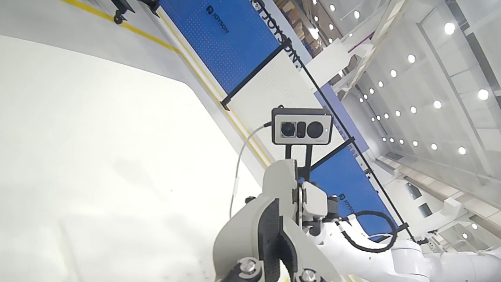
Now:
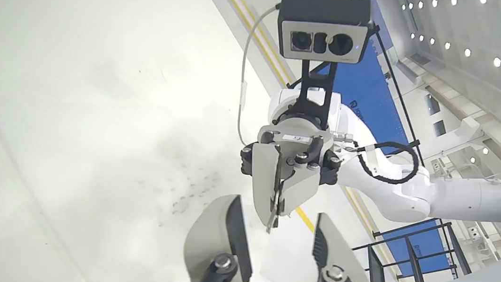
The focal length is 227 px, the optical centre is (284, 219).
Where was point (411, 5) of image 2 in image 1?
[378, 117]
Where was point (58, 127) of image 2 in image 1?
[110, 236]
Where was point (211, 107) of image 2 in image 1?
[223, 212]
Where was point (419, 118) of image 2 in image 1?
[403, 203]
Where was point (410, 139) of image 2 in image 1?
[398, 223]
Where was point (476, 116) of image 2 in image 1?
[456, 196]
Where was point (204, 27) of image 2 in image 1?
[218, 154]
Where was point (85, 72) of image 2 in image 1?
[133, 194]
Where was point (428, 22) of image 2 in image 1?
[395, 128]
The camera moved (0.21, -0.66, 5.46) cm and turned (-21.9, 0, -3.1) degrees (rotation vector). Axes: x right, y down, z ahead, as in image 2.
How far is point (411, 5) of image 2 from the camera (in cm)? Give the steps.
Same point in image 1: (378, 117)
Lens distortion: too large to triangulate
Depth ≈ 462.6 cm
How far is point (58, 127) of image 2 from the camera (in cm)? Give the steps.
Same point in image 1: (110, 236)
Lens distortion: too large to triangulate
Depth ≈ 18.7 cm
